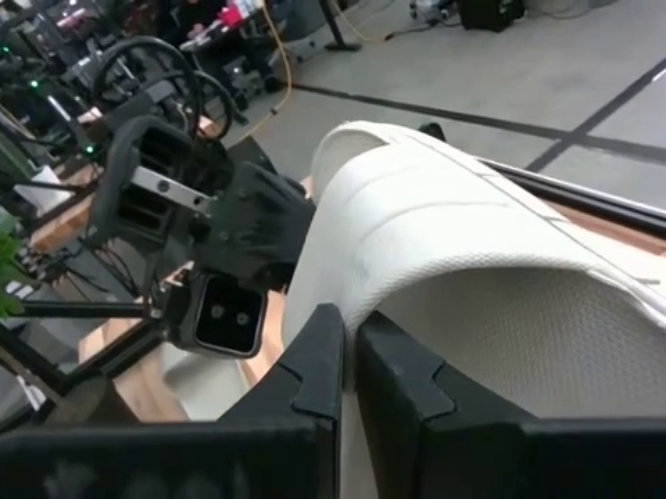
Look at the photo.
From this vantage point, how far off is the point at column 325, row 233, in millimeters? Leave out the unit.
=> 135
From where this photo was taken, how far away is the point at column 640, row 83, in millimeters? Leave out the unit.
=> 2148
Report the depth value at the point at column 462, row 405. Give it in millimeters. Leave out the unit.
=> 63
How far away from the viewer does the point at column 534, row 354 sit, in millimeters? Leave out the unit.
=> 132
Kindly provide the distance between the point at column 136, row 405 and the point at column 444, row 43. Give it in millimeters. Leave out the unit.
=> 3632
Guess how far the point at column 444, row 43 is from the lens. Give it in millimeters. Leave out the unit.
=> 3560
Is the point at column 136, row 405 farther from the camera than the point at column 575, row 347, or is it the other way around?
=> point at column 136, row 405
